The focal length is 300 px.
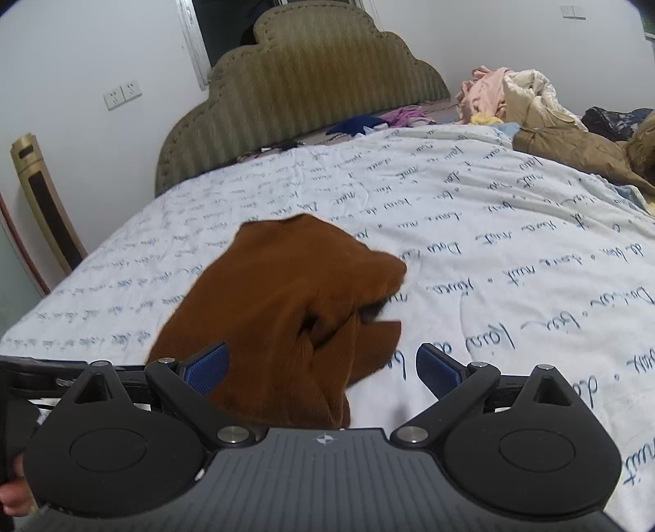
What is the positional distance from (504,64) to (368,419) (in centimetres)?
234.7

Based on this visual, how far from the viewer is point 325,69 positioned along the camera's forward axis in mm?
1400

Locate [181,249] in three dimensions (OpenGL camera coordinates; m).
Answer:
(-0.242, 0.043, -0.477)

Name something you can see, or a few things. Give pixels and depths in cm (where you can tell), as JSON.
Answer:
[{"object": "tan coat", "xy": [573, 147]}, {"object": "wall socket", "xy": [122, 94], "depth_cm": 96.4}]

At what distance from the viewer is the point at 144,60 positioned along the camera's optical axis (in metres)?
0.95

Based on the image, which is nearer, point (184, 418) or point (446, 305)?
point (184, 418)

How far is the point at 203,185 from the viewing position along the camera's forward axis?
0.77 m

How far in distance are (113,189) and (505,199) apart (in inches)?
56.67

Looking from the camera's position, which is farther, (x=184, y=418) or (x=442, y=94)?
(x=442, y=94)

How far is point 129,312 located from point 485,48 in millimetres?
2469

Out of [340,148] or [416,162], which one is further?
[340,148]

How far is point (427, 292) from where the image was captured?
258 mm

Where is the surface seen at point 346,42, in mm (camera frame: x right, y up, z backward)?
(127, 1349, -1393)

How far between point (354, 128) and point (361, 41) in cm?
83.2

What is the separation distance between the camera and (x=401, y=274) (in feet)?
0.88

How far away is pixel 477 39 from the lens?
1.49 meters

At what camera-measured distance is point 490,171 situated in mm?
399

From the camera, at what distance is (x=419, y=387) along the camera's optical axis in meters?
0.18
